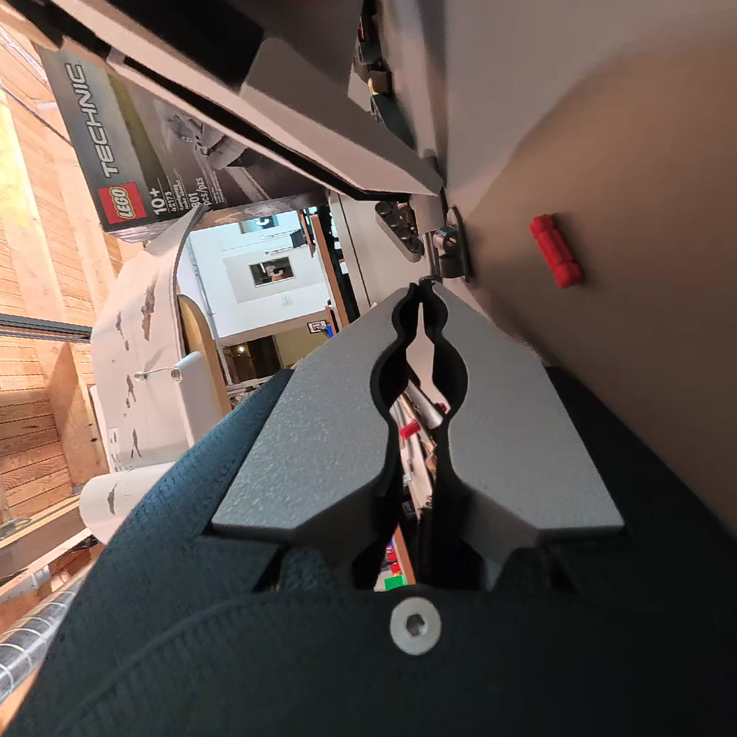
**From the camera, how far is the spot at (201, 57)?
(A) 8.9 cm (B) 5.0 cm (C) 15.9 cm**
A

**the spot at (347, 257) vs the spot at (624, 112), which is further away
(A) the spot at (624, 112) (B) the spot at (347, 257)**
B

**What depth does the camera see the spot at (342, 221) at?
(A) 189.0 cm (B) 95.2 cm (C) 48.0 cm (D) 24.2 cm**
C

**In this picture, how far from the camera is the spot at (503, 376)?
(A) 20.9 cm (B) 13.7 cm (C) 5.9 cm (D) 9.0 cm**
D

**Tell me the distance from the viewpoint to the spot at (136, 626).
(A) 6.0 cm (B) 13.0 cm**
A

